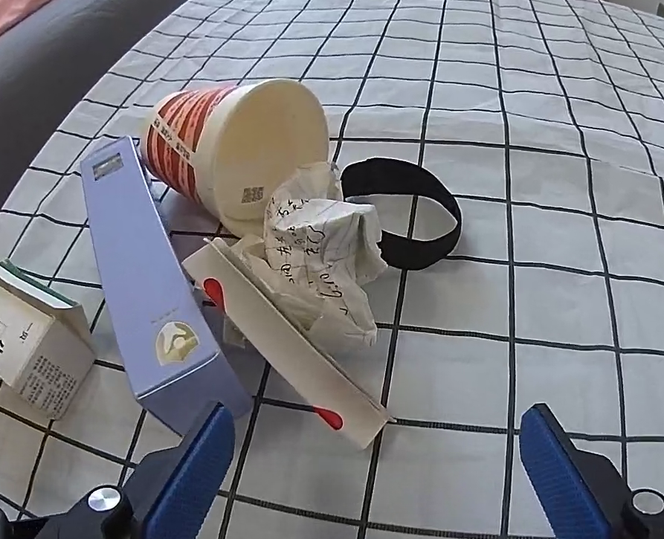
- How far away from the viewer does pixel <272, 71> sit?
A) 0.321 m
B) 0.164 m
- A
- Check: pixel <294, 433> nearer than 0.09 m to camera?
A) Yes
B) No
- B
